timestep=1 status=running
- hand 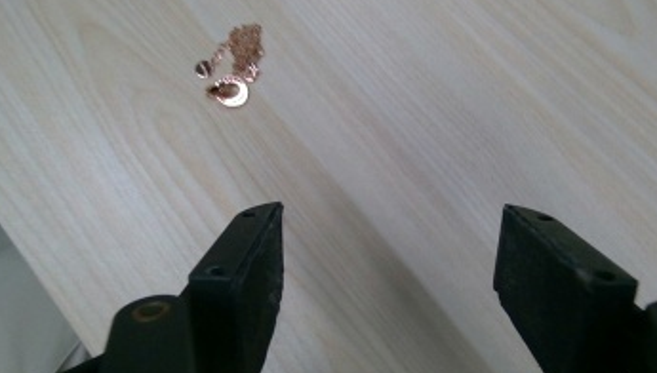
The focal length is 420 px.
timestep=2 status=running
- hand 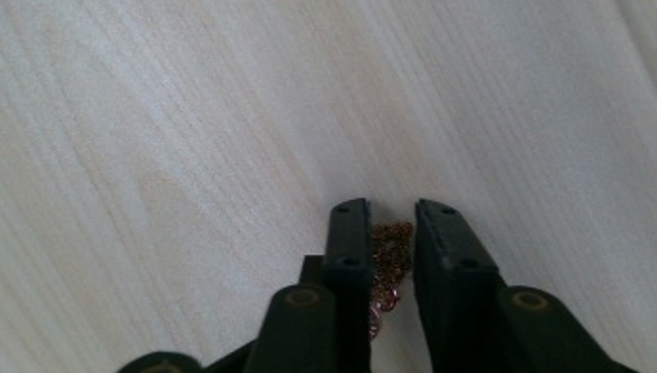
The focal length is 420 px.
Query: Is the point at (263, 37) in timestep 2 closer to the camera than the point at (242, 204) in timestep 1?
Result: Yes
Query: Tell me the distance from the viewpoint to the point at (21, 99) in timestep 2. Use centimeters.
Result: ~11.3 centimeters
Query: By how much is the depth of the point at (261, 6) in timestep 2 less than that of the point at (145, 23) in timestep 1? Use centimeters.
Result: 6.4 centimeters
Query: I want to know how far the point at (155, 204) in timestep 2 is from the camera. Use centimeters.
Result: ~11.3 centimeters
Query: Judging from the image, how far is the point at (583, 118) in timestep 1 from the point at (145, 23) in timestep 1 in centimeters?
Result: ~17.6 centimeters
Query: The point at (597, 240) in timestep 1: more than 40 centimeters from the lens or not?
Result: No
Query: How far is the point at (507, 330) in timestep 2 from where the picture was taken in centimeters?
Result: ~6.0 centimeters
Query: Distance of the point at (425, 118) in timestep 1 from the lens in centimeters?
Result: ~15.8 centimeters
